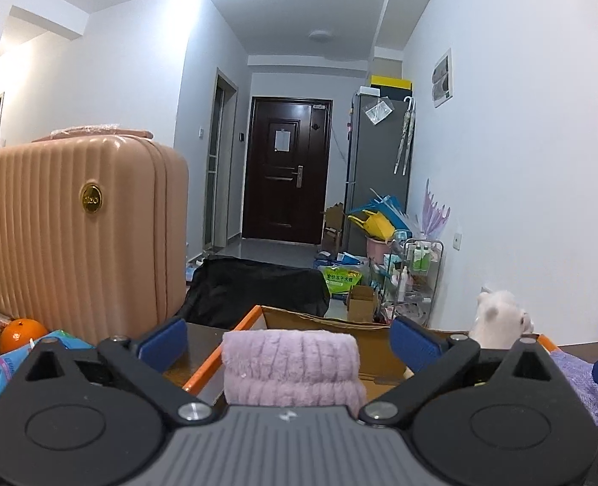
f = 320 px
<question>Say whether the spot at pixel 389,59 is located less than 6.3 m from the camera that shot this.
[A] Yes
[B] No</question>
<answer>A</answer>
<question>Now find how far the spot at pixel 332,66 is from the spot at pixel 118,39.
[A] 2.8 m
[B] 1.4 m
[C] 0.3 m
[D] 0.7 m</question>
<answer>A</answer>
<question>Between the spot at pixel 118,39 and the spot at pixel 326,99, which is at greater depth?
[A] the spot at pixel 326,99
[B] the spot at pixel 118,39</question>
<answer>A</answer>
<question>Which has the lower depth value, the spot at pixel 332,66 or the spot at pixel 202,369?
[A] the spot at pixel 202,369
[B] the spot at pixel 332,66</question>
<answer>A</answer>
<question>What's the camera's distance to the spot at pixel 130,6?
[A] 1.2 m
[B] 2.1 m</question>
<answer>B</answer>
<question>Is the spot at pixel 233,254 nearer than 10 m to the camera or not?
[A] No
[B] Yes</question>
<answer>B</answer>
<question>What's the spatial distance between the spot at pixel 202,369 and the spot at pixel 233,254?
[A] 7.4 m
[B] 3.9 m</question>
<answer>B</answer>
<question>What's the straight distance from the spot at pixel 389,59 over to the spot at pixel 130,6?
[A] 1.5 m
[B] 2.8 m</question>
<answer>B</answer>
